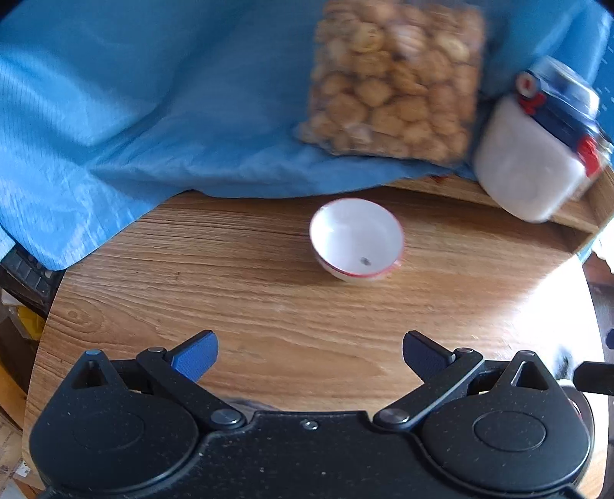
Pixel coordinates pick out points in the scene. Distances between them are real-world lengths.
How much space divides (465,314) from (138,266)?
34.1cm

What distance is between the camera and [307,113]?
9.36 inches

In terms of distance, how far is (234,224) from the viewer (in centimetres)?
29.9

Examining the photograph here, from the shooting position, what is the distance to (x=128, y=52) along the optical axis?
166mm

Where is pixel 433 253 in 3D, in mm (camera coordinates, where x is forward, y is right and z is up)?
(287, 132, 12)

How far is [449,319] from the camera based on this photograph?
0.249m

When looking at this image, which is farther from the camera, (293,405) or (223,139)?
(223,139)

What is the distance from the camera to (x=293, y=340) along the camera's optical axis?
0.237 meters

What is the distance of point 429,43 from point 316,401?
292 millimetres

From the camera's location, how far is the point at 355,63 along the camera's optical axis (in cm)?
17.5

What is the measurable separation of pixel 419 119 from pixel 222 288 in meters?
0.230

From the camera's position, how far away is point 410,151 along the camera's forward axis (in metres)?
0.230

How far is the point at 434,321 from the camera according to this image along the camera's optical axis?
248mm

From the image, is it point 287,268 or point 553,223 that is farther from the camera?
point 553,223

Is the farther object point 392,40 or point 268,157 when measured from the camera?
point 268,157

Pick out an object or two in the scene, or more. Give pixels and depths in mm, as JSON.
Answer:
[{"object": "blue cloth", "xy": [134, 115], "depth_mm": 237}, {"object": "small white bowl", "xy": [357, 240], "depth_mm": 276}, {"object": "round wooden table", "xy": [269, 307], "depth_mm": 252}]

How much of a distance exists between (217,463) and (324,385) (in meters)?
0.188

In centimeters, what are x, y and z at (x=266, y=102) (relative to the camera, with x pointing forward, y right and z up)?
(26.4, -4.6, 17.0)
